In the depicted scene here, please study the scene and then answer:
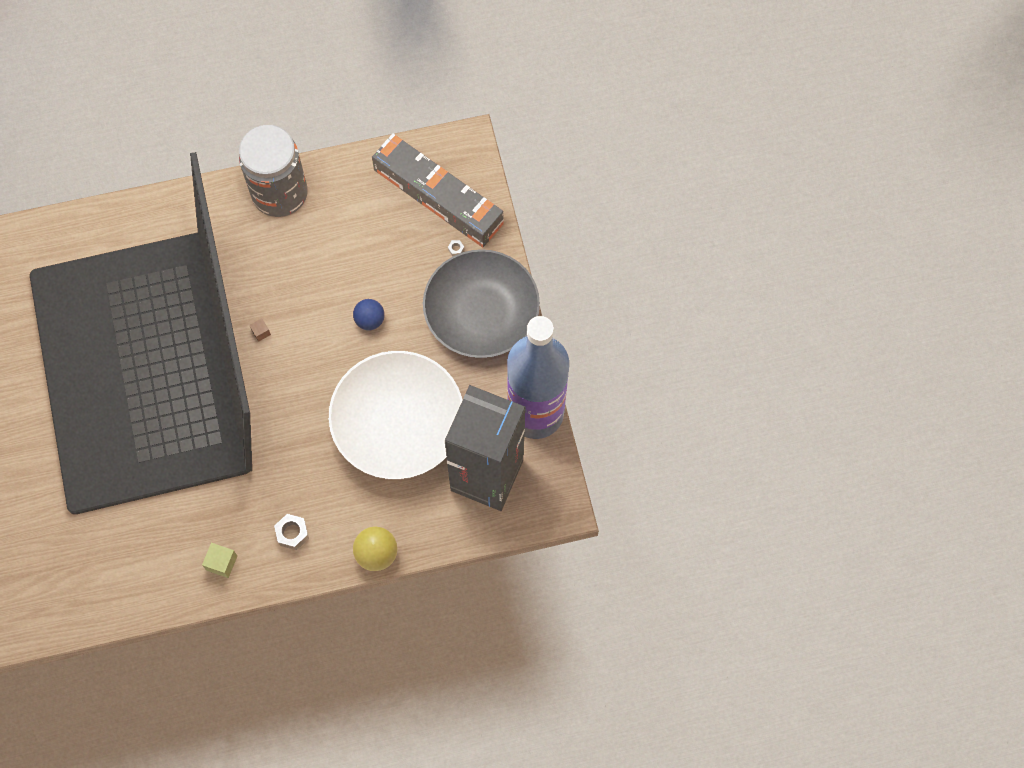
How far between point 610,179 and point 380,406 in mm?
1026

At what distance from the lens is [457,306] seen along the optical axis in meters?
2.130

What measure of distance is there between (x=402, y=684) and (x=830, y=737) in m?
0.720

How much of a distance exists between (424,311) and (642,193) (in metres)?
0.954

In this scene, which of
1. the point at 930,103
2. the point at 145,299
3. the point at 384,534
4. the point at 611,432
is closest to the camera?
the point at 384,534

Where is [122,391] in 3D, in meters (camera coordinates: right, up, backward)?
(-0.518, -0.010, -2.079)

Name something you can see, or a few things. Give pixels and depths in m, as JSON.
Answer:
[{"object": "nut", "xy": [284, 525], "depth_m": 2.015}, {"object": "laptop", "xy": [143, 369], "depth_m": 2.088}]

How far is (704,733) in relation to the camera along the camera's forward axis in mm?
2601

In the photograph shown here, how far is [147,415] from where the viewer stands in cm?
206.6

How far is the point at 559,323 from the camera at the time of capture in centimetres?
284.8

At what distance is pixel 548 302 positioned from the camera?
2.862 metres

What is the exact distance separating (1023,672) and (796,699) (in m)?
0.389

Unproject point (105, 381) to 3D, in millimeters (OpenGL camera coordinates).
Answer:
(-542, 3, -2083)

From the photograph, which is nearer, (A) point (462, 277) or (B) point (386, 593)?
(A) point (462, 277)

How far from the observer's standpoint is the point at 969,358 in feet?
9.277

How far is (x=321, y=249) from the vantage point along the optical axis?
7.095ft

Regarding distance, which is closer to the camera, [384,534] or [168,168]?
[384,534]

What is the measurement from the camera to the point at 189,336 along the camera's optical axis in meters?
2.104
